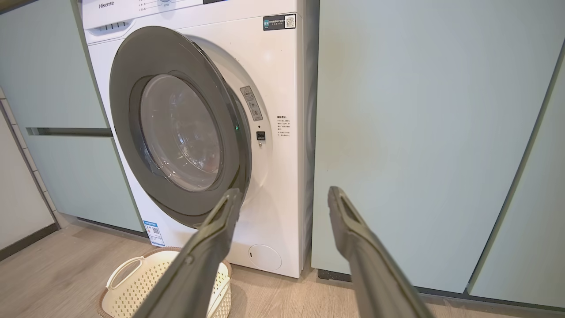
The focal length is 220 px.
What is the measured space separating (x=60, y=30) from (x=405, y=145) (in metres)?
0.991

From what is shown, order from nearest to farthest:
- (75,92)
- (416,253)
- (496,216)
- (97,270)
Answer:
(496,216)
(416,253)
(75,92)
(97,270)

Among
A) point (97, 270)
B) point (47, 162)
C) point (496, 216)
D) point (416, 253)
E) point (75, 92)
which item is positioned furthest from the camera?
point (47, 162)

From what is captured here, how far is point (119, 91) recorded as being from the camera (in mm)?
556

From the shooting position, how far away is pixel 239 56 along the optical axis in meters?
0.466

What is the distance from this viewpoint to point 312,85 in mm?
466

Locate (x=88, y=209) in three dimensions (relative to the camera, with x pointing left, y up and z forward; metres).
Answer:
(0.840, -0.209, 0.896)

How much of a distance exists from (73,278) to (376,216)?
1.063m

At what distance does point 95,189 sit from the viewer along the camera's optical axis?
82.4 cm

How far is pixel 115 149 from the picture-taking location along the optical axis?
27.52 inches

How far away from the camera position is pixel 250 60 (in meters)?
0.461

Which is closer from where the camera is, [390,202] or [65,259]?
[390,202]

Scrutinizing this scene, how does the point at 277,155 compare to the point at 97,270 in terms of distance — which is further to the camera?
the point at 97,270

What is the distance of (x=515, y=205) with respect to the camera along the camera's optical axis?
438mm

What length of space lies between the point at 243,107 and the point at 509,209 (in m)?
0.641

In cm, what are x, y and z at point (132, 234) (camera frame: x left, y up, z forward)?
(68.4, -33.8, 95.9)

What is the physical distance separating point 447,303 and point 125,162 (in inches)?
43.53

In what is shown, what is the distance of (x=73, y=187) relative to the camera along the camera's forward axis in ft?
2.853

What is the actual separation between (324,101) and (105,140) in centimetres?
72.2

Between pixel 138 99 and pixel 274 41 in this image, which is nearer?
pixel 274 41

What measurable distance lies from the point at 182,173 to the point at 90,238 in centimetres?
73.6

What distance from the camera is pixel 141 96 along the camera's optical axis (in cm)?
55.7

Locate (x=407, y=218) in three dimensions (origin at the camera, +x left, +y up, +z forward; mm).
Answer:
(-303, -140, 513)
